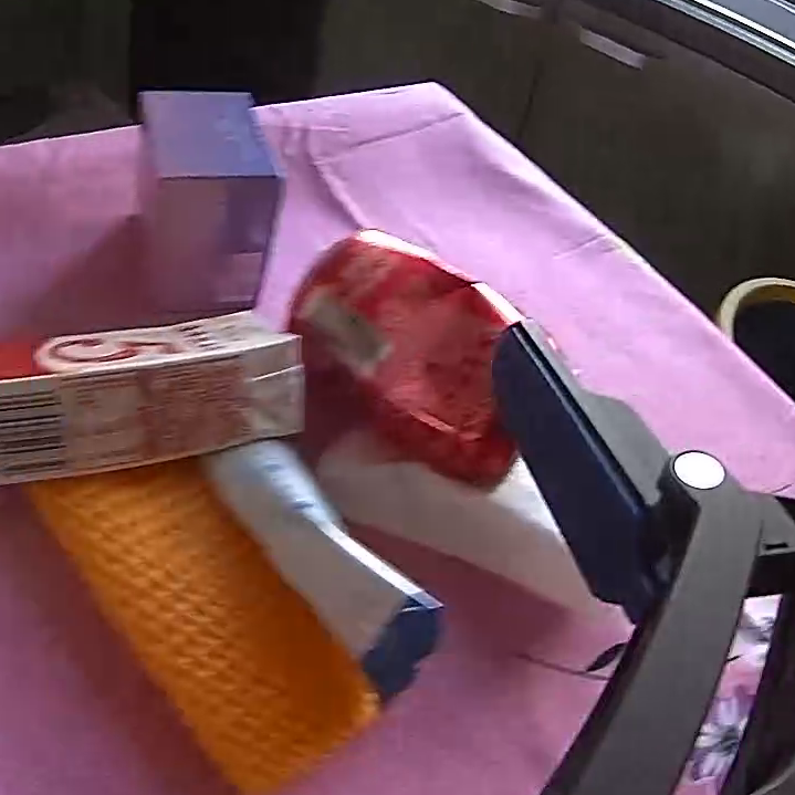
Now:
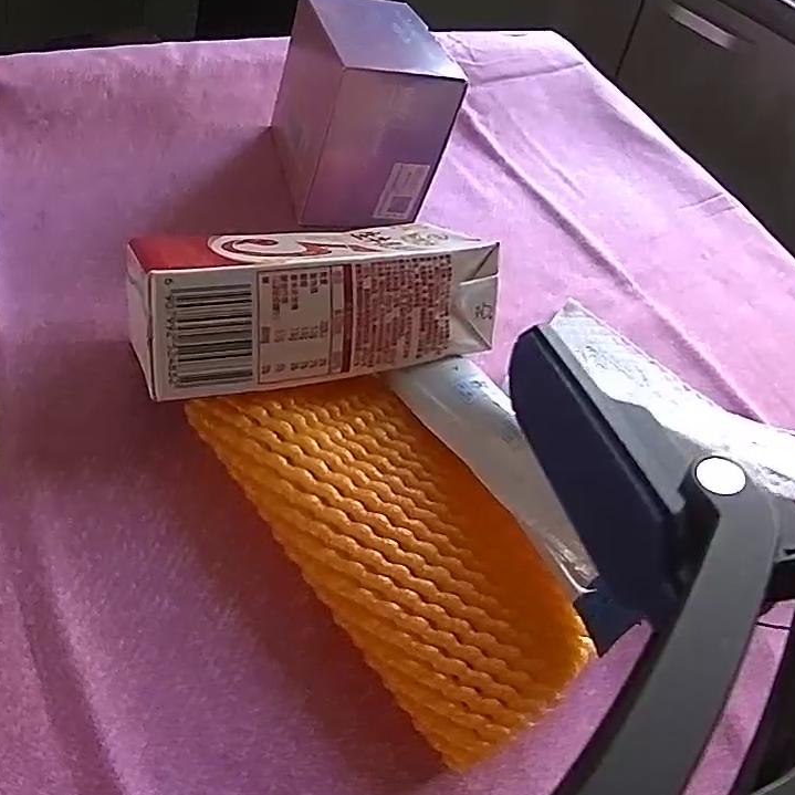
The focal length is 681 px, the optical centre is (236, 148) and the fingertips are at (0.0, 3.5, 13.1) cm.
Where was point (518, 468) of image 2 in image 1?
[301, 543]
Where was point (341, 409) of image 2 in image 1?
[151, 490]
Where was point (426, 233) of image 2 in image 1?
[241, 326]
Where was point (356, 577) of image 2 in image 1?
[155, 635]
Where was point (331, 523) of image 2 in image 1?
[135, 589]
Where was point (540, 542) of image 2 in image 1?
[317, 608]
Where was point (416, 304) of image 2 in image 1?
[213, 399]
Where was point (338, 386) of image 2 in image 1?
[150, 470]
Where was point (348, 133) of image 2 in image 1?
[179, 232]
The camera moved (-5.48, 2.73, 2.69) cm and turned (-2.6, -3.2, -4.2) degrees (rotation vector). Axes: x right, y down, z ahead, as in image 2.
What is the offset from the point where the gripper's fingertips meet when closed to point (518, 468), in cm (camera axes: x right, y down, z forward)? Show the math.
Same point in image 1: (301, 543)
Lens distortion: too large to triangulate
Depth by eye ≈ 15.6 cm
Right of the camera ≈ 7.5 cm
Down from the camera ≈ 8.5 cm
From the fingertips = (right, down, depth) - fingertips = (7.5, 8.5, 15.6) - (0.0, 3.5, 13.1) = (7.5, 5.0, 2.5) cm
If I closed now, would that point be between the fingertips? no
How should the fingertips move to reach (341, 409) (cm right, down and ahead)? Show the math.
Same point in image 1: (151, 490)
Lens distortion: too large to triangulate
Depth by eye ≈ 18.9 cm
Right of the camera ≈ 3.1 cm
Down from the camera ≈ 7.7 cm
From the fingertips = (right, down, depth) - fingertips = (3.1, 7.7, 18.9) - (0.0, 3.5, 13.1) = (3.1, 4.2, 5.8) cm
If I closed now, would that point be between the fingertips? no
